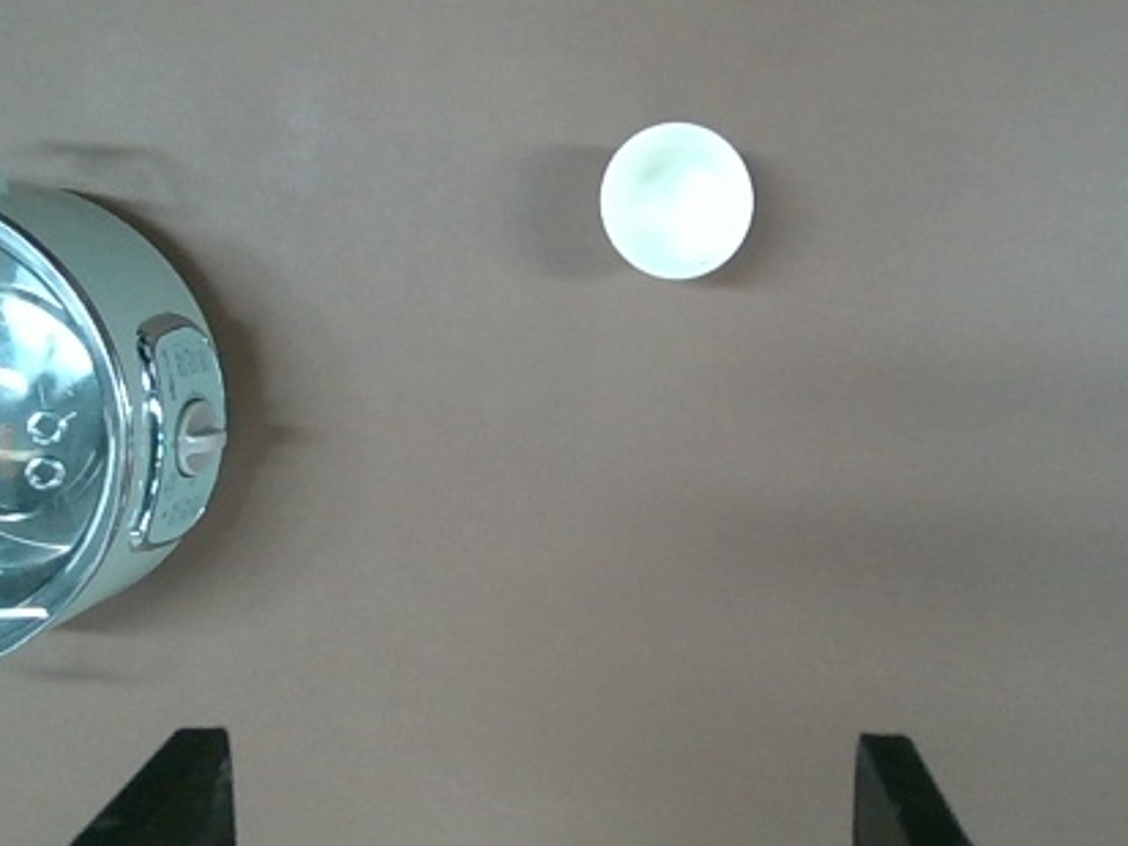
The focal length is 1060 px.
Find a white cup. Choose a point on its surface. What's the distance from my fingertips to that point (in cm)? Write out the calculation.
Where the fingertips would meet: at (543, 791), depth ≈ 16.4 cm
White cup: at (675, 189), depth ≈ 55.5 cm
Ahead = object depth - fingertip depth = 55.5 - 16.4 = 39.1 cm
Right of the fingertips ≈ 4.5 cm
Down from the fingertips ≈ -16.8 cm
Total distance = √(ahead² + right² + down²) = √(39.1² + 4.5² + (-16.8)²) = 42.8 cm
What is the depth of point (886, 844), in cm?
13.3
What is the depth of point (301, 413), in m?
0.632
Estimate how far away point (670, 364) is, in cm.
62.5
